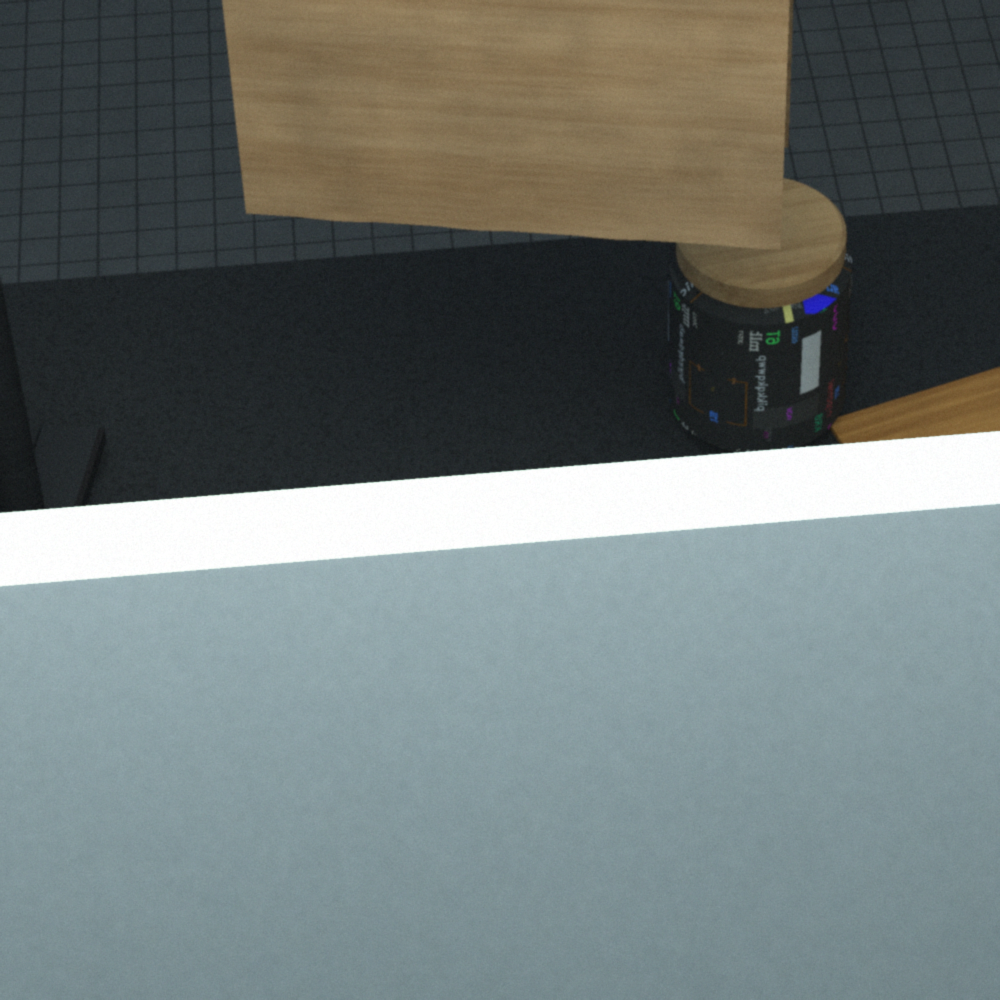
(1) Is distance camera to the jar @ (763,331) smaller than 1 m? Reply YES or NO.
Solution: NO
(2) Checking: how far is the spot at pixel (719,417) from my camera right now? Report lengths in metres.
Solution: The depth is 1.49 m.
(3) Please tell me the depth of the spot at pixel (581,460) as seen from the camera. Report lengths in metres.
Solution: Depth: 1.52 m.
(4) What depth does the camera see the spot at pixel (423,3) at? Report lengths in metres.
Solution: Approximately 1.20 m.
